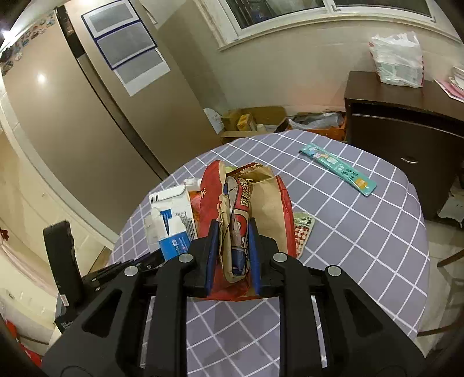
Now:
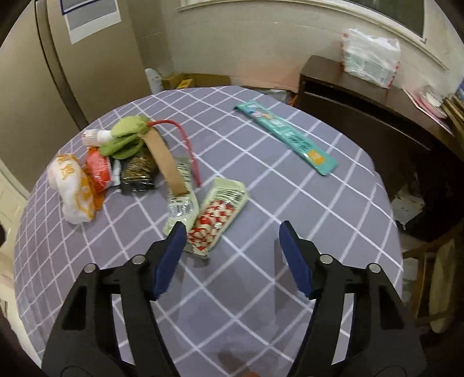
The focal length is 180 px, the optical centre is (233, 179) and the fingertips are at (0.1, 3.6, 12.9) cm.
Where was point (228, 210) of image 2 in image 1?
[305, 231]
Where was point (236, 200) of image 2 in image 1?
[308, 223]
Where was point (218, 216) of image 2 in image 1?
[300, 236]
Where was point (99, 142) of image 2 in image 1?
[199, 188]
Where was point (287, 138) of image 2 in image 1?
[340, 172]
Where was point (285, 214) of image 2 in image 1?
[340, 227]
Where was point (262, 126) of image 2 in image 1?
[321, 164]
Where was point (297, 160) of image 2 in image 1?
[348, 188]
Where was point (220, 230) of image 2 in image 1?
[303, 245]
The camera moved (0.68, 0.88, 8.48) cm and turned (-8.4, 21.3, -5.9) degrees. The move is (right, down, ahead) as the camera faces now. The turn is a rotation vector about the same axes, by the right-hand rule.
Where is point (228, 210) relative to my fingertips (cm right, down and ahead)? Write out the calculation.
Same point in image 1: (305, 231)
Lens distortion: small
With the camera's turn undone = (305, 231) rotated by (8.4, -21.3, 5.9) degrees = (230, 204)
Shift in y = 204 - 210 = -6 px, too small to triangulate
Estimated depth ≈ 13.9 cm
Right of the camera = (x - centre x) * depth / focal length = (228 - 233) * 13.9 / 180 = -0.4 cm
Down from the camera = (y - centre y) * depth / focal length = (210 - 179) * 13.9 / 180 = 2.4 cm
Offset = (right, down, depth) - fingertips = (-0.4, 2.4, 13.9) - (0.1, 3.6, 12.9) = (-0.5, -1.2, 1.0) cm
Between the fingers? maybe
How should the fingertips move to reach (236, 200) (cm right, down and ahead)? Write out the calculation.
Same point in image 1: (308, 223)
Lens distortion: small
With the camera's turn undone = (308, 223) rotated by (8.4, -21.3, 5.9) degrees = (233, 197)
Shift in x = 233 - 236 = -3 px, too small to triangulate
Estimated depth ≈ 14.4 cm
Right of the camera = (x - centre x) * depth / focal length = (236 - 233) * 14.4 / 180 = 0.2 cm
Down from the camera = (y - centre y) * depth / focal length = (200 - 179) * 14.4 / 180 = 1.7 cm
Offset = (right, down, depth) - fingertips = (0.2, 1.7, 14.4) - (0.1, 3.6, 12.9) = (0.1, -1.9, 1.5) cm
Between the fingers? no
